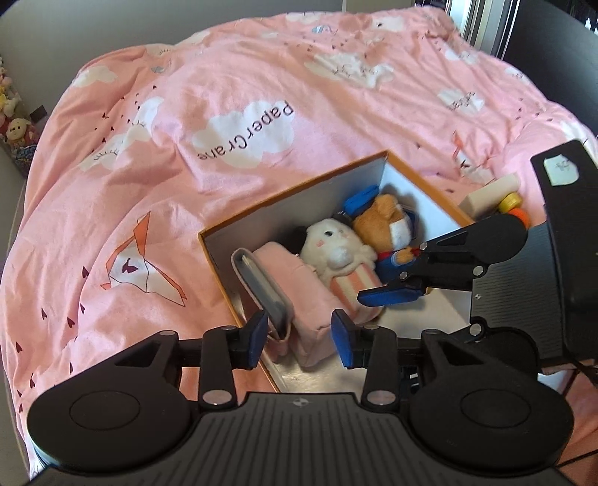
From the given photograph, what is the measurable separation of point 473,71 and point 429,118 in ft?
1.390

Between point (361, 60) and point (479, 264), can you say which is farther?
point (361, 60)

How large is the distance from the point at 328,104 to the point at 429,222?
0.878ft

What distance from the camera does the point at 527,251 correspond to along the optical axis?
12.2 centimetres

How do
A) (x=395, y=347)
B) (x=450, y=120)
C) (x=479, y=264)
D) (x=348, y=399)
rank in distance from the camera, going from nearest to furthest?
(x=348, y=399), (x=395, y=347), (x=479, y=264), (x=450, y=120)

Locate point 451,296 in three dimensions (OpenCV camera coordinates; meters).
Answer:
(0.180, 0.054, 0.291)

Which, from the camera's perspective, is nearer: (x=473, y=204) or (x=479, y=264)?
(x=479, y=264)

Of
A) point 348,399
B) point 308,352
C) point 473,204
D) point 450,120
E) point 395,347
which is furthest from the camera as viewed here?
point 450,120

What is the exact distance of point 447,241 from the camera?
7.16 inches

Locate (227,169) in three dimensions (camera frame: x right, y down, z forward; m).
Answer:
(-0.105, -0.118, 0.387)

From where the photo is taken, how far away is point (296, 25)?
2.502 feet

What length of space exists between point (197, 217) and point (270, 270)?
147mm

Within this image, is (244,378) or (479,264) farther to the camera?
(244,378)

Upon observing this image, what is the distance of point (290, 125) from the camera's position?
409 mm

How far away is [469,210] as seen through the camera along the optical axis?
0.320m

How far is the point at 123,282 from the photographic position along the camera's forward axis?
269 mm

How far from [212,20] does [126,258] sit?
1819mm

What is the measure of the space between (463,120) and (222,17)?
1707mm

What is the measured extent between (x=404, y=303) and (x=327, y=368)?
11.4 cm

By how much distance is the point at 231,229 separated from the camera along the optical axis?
240 mm

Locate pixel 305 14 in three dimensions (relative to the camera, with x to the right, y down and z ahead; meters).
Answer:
(0.025, -0.896, 0.781)

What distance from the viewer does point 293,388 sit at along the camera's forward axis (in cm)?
25.5

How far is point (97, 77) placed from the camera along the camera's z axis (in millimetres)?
474
